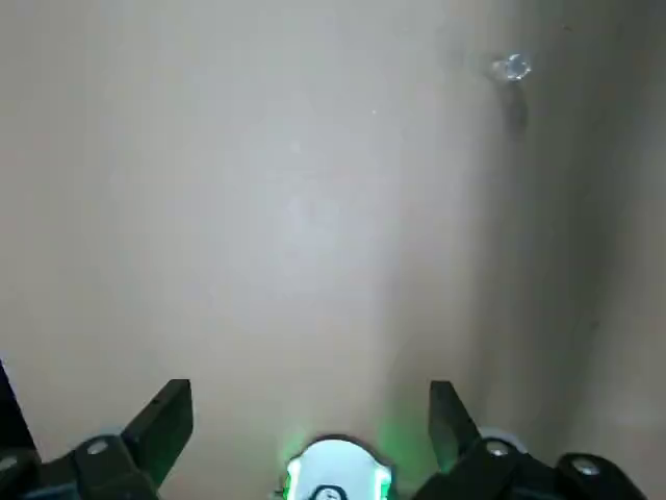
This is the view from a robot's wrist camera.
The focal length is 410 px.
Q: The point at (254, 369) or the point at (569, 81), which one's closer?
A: The point at (569, 81)
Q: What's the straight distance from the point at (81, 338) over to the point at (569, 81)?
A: Approximately 85.8 cm
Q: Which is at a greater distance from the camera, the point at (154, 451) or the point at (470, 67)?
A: The point at (470, 67)
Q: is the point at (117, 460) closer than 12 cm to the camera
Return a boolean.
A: True
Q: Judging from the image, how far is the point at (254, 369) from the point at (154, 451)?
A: Approximately 60.3 cm
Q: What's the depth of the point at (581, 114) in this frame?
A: Approximately 48.3 cm
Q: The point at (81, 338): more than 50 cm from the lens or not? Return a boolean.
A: True
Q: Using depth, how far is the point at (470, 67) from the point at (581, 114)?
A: Approximately 14.5 cm
